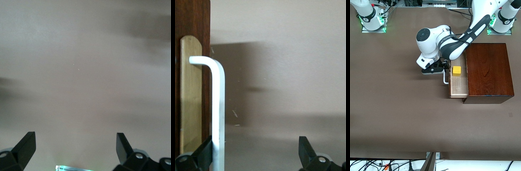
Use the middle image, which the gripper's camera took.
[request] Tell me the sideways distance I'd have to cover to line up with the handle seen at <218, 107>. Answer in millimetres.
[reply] 34 millimeters to the left
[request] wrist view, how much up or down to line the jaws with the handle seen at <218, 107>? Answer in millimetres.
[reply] 47 millimeters up
